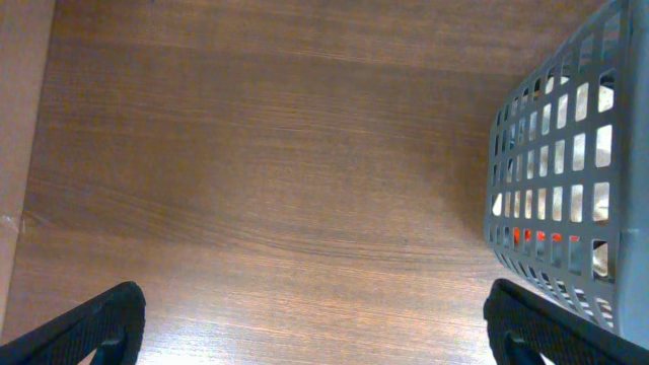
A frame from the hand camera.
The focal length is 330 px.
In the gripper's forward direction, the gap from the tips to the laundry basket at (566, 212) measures 4.7 inches.
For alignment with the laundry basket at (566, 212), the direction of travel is right.
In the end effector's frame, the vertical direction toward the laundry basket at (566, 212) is down.
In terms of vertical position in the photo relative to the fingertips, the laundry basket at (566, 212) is further up.
